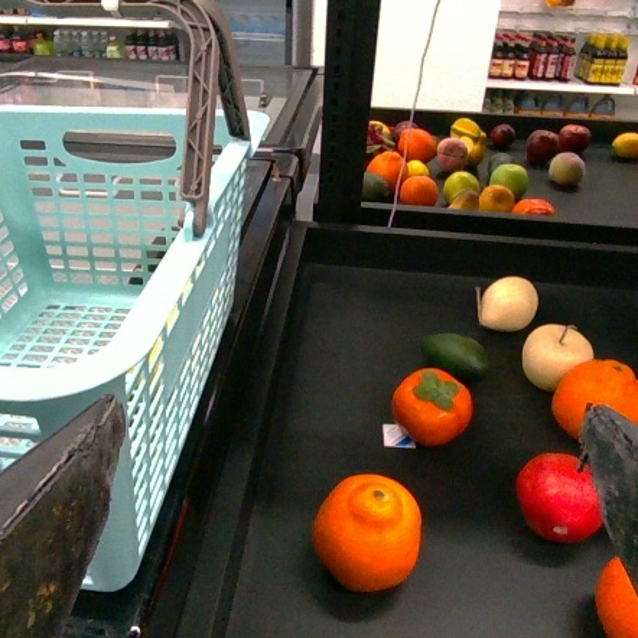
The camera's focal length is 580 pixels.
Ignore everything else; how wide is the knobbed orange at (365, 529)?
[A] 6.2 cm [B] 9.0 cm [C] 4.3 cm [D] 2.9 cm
[B]
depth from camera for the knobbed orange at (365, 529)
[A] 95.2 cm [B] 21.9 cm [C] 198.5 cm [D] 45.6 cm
[D]
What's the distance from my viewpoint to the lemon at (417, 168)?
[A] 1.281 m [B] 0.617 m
[A]
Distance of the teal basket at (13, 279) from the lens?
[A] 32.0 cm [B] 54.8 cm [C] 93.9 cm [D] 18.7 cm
[B]
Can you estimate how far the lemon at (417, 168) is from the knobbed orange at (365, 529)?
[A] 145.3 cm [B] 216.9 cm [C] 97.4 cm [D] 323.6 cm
[C]
